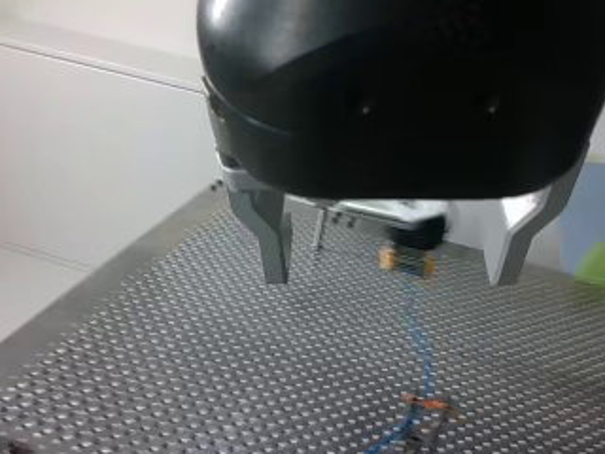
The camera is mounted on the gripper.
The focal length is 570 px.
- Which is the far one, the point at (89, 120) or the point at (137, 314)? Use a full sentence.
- Between the point at (89, 120) and the point at (137, 314), the greater distance from the camera belongs to the point at (89, 120).
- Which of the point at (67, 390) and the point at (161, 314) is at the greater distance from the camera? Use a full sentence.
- Of the point at (67, 390) and the point at (161, 314), the camera is farther from the point at (161, 314).
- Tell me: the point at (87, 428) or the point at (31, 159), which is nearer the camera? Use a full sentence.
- Looking at the point at (87, 428) and the point at (31, 159), what sits nearer the lens is the point at (87, 428).
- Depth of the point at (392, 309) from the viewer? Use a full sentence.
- From where the picture was taken, the point at (392, 309) is about 82.6cm away.
